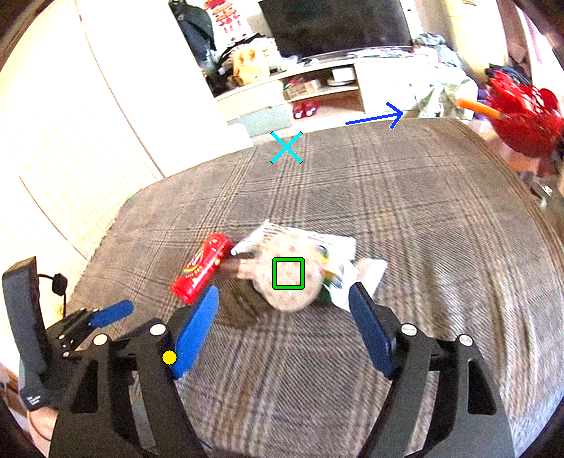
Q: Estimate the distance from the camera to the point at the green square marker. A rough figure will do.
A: 18 centimetres
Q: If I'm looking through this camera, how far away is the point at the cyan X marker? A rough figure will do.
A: 43 centimetres
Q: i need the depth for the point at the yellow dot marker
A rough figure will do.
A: 6 centimetres
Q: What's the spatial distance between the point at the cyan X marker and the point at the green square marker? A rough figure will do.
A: 32 centimetres
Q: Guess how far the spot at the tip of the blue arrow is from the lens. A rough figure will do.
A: 113 centimetres
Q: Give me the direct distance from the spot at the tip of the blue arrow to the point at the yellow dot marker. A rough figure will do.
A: 161 centimetres
